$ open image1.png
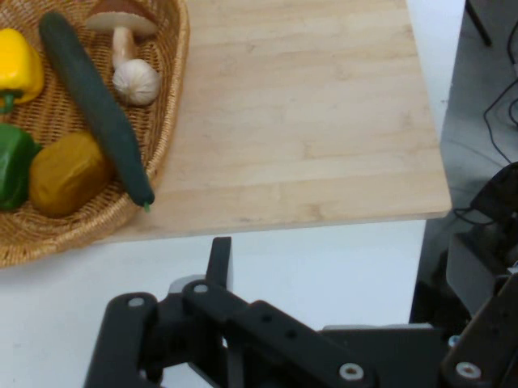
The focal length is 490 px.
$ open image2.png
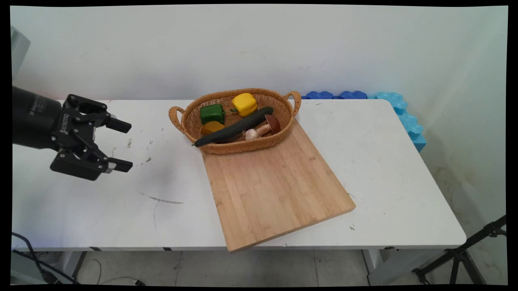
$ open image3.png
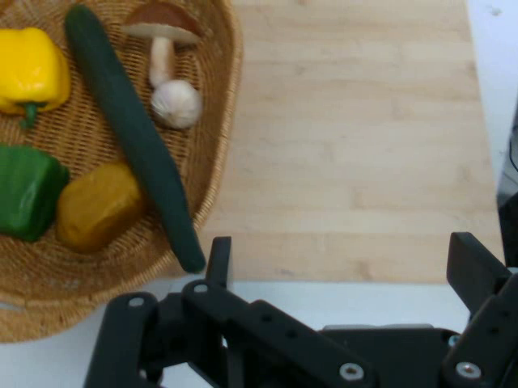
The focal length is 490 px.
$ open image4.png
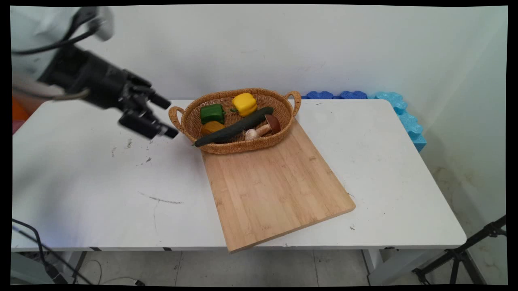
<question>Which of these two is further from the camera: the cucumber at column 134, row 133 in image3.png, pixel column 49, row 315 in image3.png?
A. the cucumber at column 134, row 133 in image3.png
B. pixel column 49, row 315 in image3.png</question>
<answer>A</answer>
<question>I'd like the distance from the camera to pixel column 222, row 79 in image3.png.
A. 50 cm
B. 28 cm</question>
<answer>A</answer>
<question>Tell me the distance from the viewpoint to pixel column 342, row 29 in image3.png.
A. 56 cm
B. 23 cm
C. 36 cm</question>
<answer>A</answer>
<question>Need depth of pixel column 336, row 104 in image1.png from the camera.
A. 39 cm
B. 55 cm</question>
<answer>B</answer>
